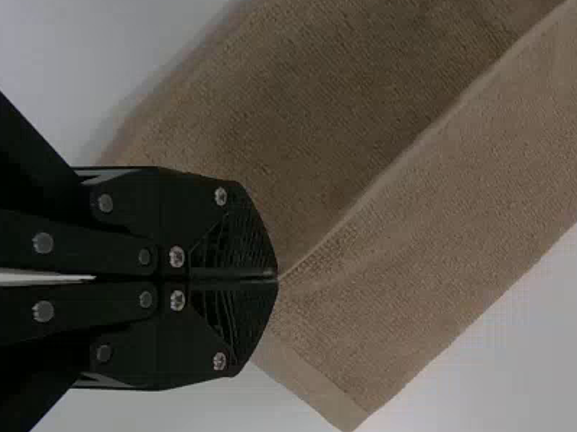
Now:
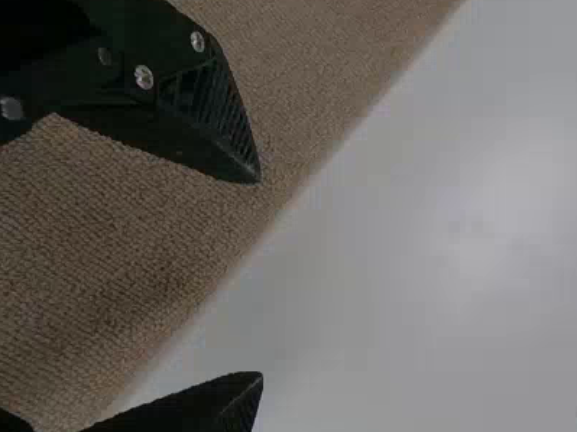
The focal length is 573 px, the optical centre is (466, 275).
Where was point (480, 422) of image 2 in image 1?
out of view
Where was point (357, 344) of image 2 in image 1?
out of view
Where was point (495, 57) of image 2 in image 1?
out of view
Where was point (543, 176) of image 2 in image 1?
out of view
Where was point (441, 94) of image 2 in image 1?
out of view
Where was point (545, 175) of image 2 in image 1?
out of view
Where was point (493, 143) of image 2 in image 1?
out of view
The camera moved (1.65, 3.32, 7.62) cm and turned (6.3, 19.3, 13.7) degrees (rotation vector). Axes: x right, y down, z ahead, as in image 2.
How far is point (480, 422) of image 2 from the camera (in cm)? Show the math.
Same point in image 1: out of view, so can't triangulate
Estimated depth ≈ 36.4 cm
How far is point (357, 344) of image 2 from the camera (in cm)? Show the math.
Same point in image 1: out of view, so can't triangulate
Estimated depth ≈ 29.4 cm
